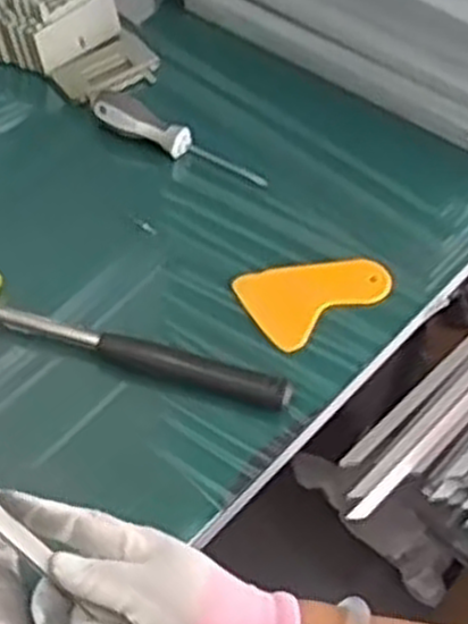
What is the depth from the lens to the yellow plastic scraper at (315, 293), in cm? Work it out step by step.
Edge pixels: (262, 334), (382, 263)
True size across the line of sight ≈ 10.0 cm
Size in the image = sqrt((382 - 262)^2 + (334 - 263)^2) = 139 px
Focal length ≈ 900 px
Distance = focal length * true size / size in the image = 900 * 10.0 / 139 = 64.7 cm
